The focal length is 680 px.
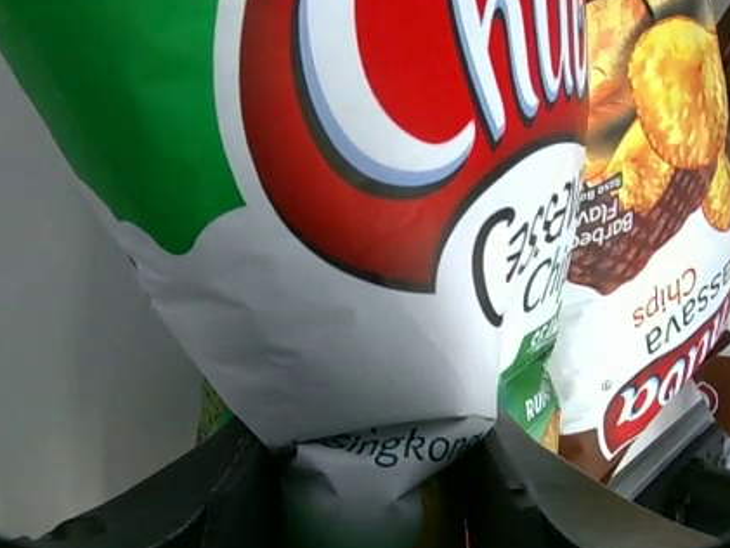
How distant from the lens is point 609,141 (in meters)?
0.24

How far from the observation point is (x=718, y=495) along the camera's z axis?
0.49 m

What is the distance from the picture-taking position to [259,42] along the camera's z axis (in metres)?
0.08

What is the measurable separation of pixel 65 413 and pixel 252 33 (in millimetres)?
133

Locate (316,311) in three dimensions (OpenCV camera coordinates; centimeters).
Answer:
(-0.6, 0.5, 9.0)

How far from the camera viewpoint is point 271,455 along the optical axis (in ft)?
0.35

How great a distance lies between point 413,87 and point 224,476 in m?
0.06

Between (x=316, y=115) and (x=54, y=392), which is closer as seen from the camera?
(x=316, y=115)

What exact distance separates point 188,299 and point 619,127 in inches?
7.97

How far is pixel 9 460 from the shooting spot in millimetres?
164

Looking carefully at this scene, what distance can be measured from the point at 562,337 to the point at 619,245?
0.04 metres

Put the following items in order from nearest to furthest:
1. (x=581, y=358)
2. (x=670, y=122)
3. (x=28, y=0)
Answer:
(x=28, y=0) → (x=670, y=122) → (x=581, y=358)

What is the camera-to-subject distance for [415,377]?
0.10 m

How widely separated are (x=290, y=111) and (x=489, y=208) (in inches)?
1.47

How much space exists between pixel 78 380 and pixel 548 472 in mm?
130

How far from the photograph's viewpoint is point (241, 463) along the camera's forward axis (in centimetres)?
9.7

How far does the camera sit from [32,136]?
0.17 meters

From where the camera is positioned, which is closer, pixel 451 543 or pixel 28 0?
pixel 28 0

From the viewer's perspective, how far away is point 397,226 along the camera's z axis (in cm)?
9.1

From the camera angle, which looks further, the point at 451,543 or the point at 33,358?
the point at 33,358

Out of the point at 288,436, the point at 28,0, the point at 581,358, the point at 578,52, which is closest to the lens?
the point at 28,0

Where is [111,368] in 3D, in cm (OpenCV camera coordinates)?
(-6.8, 2.6, 18.3)

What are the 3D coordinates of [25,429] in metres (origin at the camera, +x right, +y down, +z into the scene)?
(-0.084, 0.038, 0.167)
